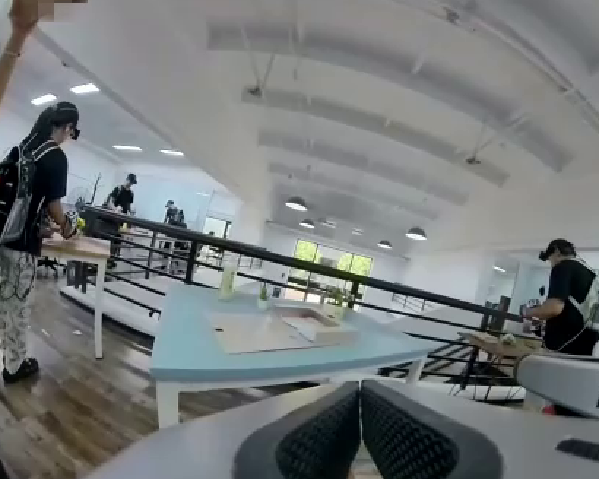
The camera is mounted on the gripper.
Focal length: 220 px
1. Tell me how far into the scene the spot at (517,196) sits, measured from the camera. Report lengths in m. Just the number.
3.29
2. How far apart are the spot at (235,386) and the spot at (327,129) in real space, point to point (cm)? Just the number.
495
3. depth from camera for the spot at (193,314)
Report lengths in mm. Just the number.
770
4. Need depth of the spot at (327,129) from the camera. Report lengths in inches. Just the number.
180
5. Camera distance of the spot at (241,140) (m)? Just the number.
5.13
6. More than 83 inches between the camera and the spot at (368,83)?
Yes.
